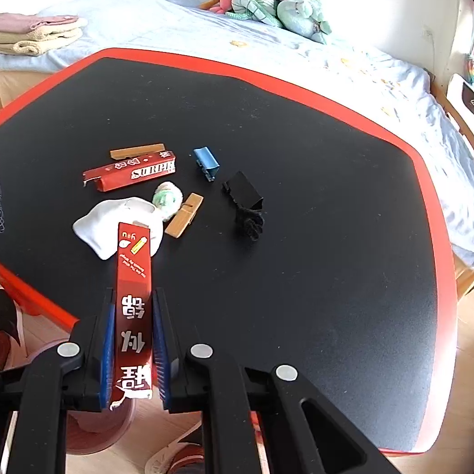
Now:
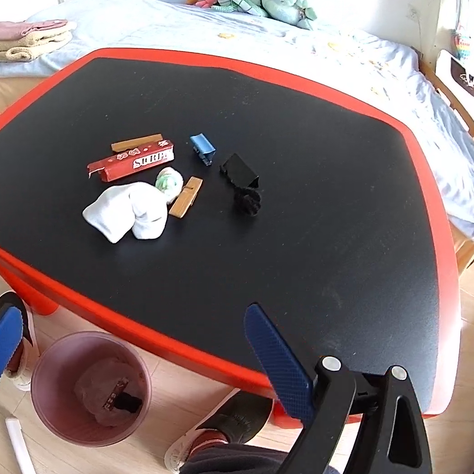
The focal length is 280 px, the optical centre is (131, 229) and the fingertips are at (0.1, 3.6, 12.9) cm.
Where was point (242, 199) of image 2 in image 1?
[244, 223]
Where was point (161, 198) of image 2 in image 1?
[158, 216]
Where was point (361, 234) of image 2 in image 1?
[363, 265]
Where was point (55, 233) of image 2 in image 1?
[44, 244]
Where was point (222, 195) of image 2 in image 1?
[223, 215]
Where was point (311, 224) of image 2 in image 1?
[313, 252]
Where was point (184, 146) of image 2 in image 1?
[187, 158]
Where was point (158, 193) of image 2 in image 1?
[155, 210]
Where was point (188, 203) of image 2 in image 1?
[186, 222]
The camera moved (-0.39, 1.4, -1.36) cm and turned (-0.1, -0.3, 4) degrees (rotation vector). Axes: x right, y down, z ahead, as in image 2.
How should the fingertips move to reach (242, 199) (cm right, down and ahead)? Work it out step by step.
Same point in image 1: (244, 223)
Lens distortion: small
With the camera's turn undone = (244, 223) rotated by (0.1, 0.3, -4) degrees = (245, 215)
Parallax in y = 215 - 199 = 16 px
Pixels from centre = 215 - 229 = -14 px
Depth = (focal length * move down - pixels from centre * move ahead) / parallax = (280 * 1.4 - (-14) * (-1.36)) / 16 = (392 - 19.04) / 16 = 372.96 / 16 = 23.3 cm
Right of the camera ≈ 9.8 cm
Down from the camera ≈ -2.6 cm
From the fingertips = (right, down, depth) - fingertips = (9.8, -2.6, 23.3) - (0.1, 3.6, 12.9) = (9.7, -6.2, 10.4) cm
Between the fingers? no
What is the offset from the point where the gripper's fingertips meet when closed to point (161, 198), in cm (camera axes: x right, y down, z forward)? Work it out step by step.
Same point in image 1: (158, 216)
Lens distortion: small
With the camera's turn undone = (158, 216) rotated by (0.1, 0.3, -4) degrees = (158, 214)
Parallax in y = 214 - 198 = 16 px
Pixels from centre = 214 - 229 = -15 px
Depth = (focal length * move down - pixels from centre * move ahead) / parallax = (280 * 1.4 - (-15) * (-1.36)) / 16 = (392 - 20.4) / 16 = 371.6 / 16 = 23.2 cm
Right of the camera = (x - centre x) * depth / focal length = (161 - 131) * 23.2 / 280 = 2.5 cm
Down from the camera = (y - centre y) * depth / focal length = (198 - 229) * 23.2 / 280 = -2.6 cm
From the fingertips = (right, down, depth) - fingertips = (2.5, -2.6, 23.2) - (0.1, 3.6, 12.9) = (2.4, -6.2, 10.3) cm
Between the fingers? no
